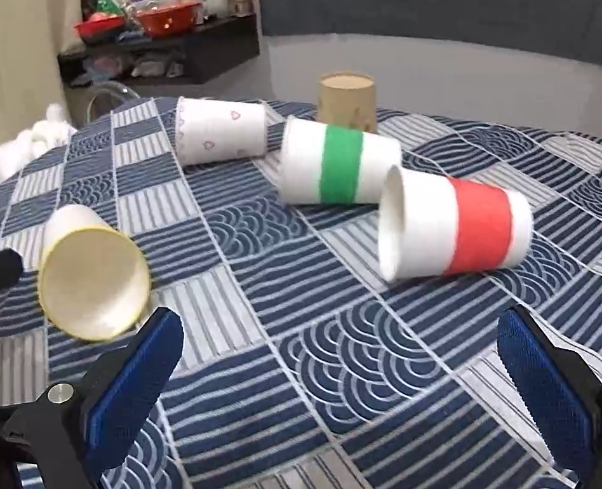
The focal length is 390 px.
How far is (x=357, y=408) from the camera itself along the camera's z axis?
18.6 centimetres

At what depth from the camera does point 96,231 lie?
0.668ft

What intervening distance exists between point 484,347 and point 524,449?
0.07 metres

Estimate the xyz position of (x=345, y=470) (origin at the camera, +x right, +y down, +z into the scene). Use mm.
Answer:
(18, 107, 160)

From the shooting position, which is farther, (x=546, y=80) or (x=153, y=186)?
(x=546, y=80)

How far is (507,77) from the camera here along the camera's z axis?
0.82 meters

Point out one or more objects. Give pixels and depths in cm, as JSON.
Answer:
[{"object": "red-banded cup", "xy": [451, 233], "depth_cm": 20.9}]

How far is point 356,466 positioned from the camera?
0.529 ft

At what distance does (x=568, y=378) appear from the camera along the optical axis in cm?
7.0

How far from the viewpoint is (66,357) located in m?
0.22

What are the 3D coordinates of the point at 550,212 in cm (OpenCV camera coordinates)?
(21.6, -2.3, 28.9)

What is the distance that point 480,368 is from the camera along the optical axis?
0.19 m

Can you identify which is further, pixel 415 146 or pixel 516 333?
pixel 415 146

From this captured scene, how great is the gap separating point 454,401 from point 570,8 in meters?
0.97

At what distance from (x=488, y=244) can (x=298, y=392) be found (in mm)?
139

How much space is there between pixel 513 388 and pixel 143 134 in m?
0.50

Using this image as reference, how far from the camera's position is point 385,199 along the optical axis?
10.60 inches

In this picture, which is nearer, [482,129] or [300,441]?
[300,441]
